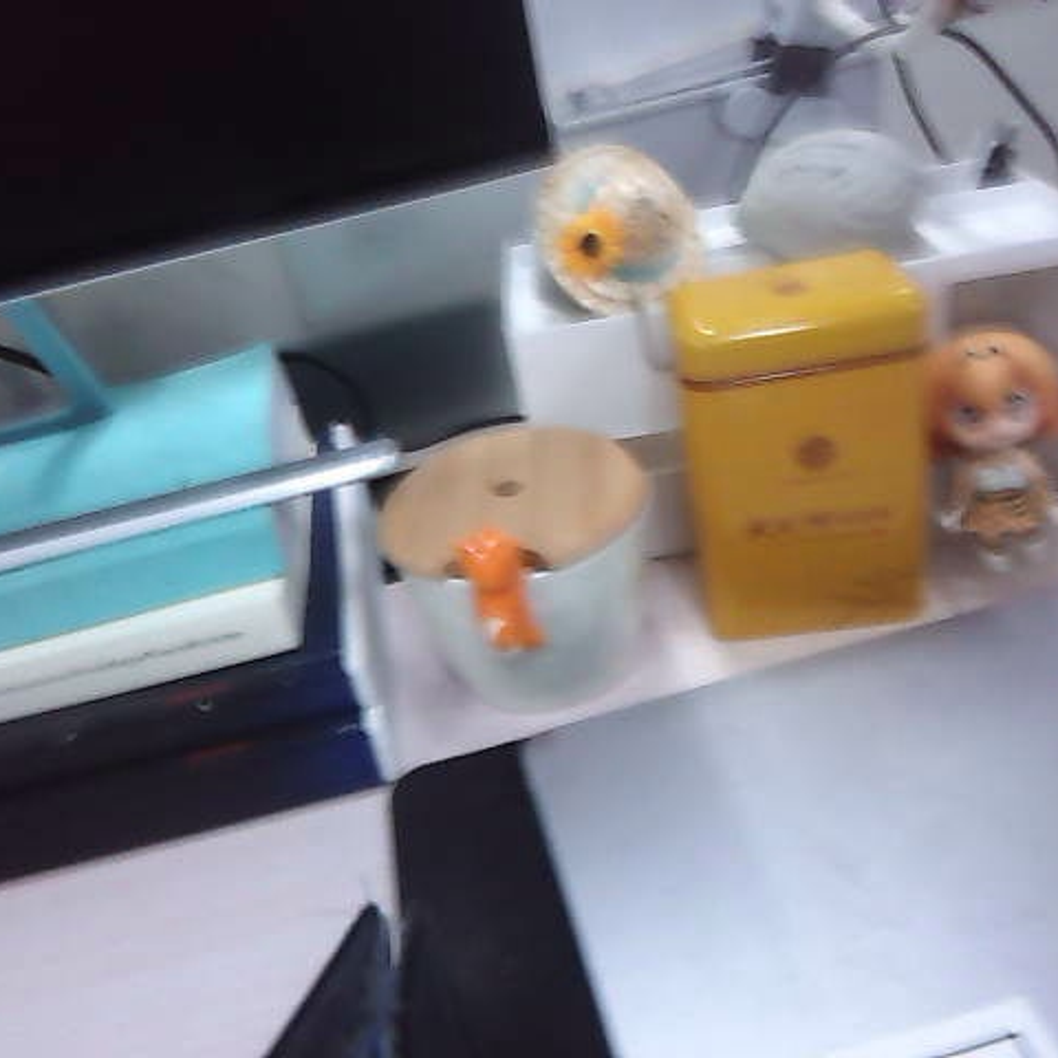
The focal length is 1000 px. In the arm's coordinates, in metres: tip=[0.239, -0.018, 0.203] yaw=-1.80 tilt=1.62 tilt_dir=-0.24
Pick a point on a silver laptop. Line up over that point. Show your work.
Silver laptop: at (880, 796)
Where the gripper would land: below the image
Offset right in the image ≈ 0.090 m
Offset up in the image ≈ 0.164 m
Image right, in the arm's axes = (cos(yaw), sin(yaw)) = (cos(-1.80), sin(-1.80)) = (-0.227, -0.974)
Image up, in the arm's axes = (-sin(yaw), cos(yaw)) = (0.974, -0.227)
Move = offset right × image right + offset up × image up = 0.090 × (-0.227, -0.974) + 0.164 × (0.974, -0.227) = (0.139, -0.125) m
New position = tip + move = (0.239, -0.018) + (0.139, -0.125) = (0.378, -0.143) m
Distance to move = √(0.139² + (-0.125)²) = 0.187 m
Lined up to begin with (within 0.02 m)? 0.187 ≥ 0.02, so no
